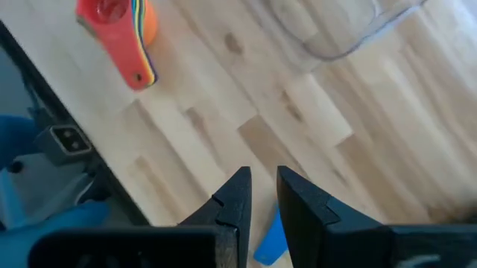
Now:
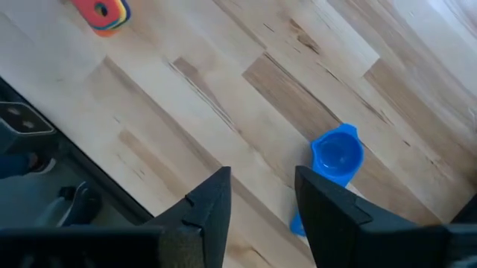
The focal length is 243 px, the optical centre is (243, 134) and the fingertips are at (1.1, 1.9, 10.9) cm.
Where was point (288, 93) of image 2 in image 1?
[271, 150]
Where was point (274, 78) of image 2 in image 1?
[261, 136]
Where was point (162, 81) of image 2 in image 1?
[174, 124]
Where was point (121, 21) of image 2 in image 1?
[149, 84]
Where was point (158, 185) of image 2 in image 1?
[157, 202]
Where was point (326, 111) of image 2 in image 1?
[300, 169]
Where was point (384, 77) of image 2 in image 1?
[354, 150]
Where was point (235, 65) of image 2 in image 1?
[232, 121]
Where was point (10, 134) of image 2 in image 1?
[63, 153]
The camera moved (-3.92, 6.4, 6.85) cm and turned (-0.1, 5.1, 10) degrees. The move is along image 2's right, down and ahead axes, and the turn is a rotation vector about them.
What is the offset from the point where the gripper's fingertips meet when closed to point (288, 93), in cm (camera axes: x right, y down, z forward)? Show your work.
In image 1: (271, 150)
Lens distortion: small
Corrected for the turn = (271, 150) rotated by (0.1, -5.1, -10) degrees = (252, 146)
Disparity in y = 146 − 93 = 53 px
Pixels from centre = 146 − 134 = 12 px
Depth = (focal length × move down − pixels from centre × move ahead) / disparity = (243 × 6.4 − 12 × 6.85) / 53 = (1555.2 − 82.2) / 53 = 1473 / 53 = 27.8 cm
Right of the camera ≈ 5.3 cm
Down from the camera ≈ -4.8 cm
Offset = (right, down, depth) − fingertips = (5.3, -4.8, 27.8) − (1.1, 1.9, 10.9) = (4.2, -6.7, 16.9) cm
Would the fingertips close on that exact spot? no
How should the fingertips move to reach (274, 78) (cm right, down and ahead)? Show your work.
In image 1: (261, 136)
Lens distortion: small
Corrected for the turn = (261, 136) rotated by (0.1, -5.1, -10) degrees = (239, 134)
Disparity in y = 134 − 78 = 56 px
Pixels from centre = 134 − 134 = 0 px
Depth = (focal length × move down − pixels from centre × move ahead) / disparity = (243 × 6.4 − 0 × 6.85) / 56 = (1555.2 − 0) / 56 = 1555.2 / 56 = 27.8 cm
Right of the camera = (x − centre x) × depth / focal length = (274 − 243) × 27.8 / 243 = 3.5 cm
Down from the camera = (y − centre y) × depth / focal length = (78 − 134) × 27.8 / 243 = -6.4 cm
Offset = (right, down, depth) − fingertips = (3.5, -6.4, 27.8) − (1.1, 1.9, 10.9) = (2.4, -8.3, 16.9) cm
Would the fingertips close on that exact spot? no
